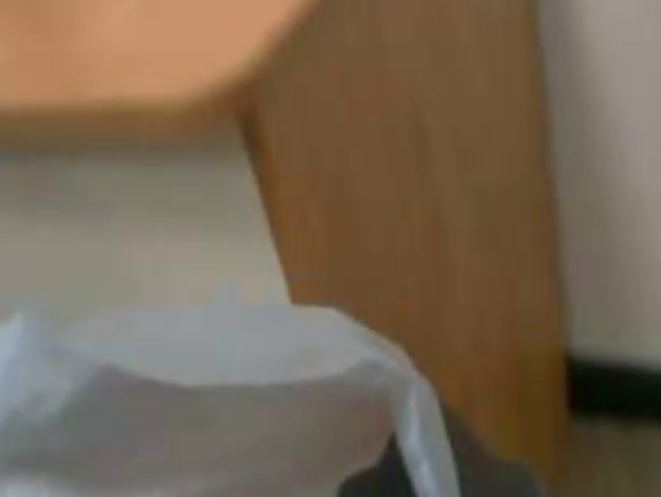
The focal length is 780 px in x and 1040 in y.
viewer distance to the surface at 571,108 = 24.2 in.
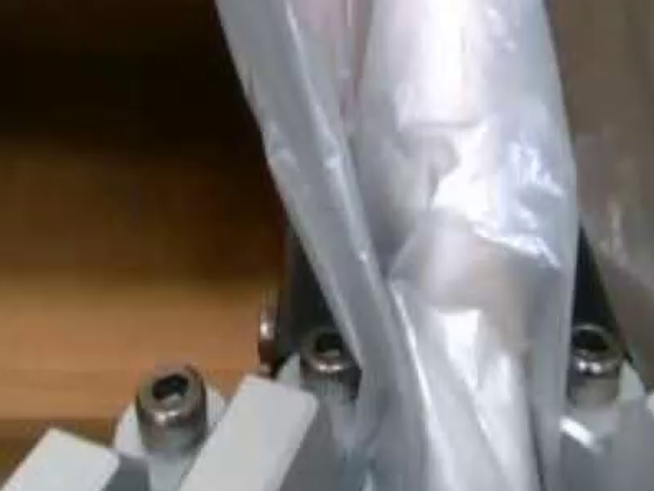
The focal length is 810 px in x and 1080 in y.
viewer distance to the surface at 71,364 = 18.3 in.
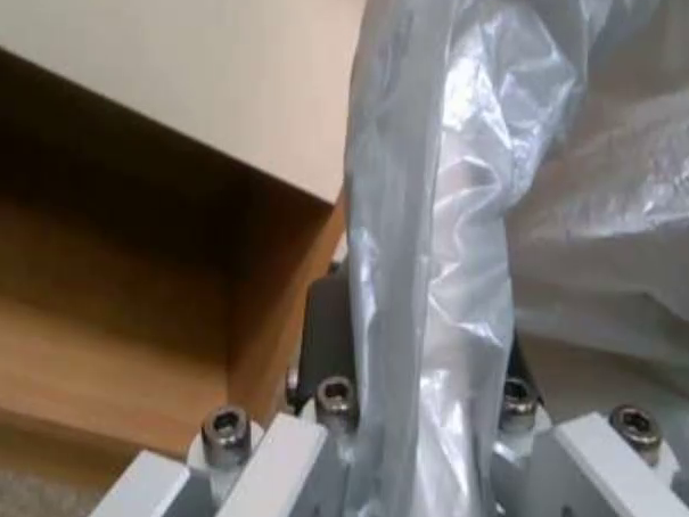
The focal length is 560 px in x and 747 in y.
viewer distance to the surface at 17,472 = 16.7 in.
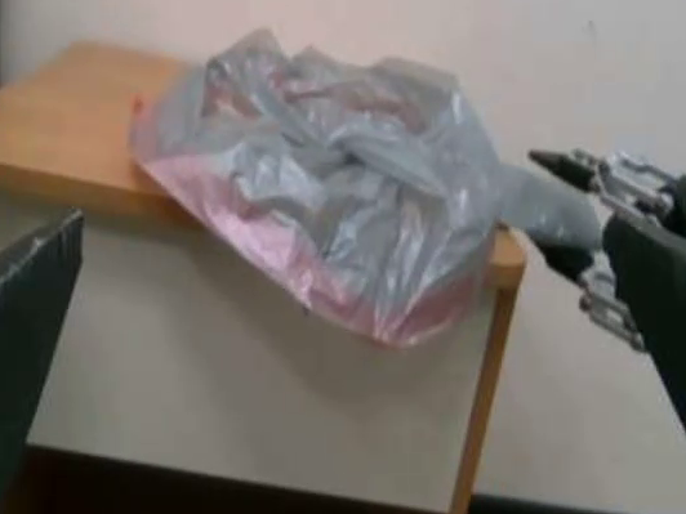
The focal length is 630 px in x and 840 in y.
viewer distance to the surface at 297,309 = 16.1 in.
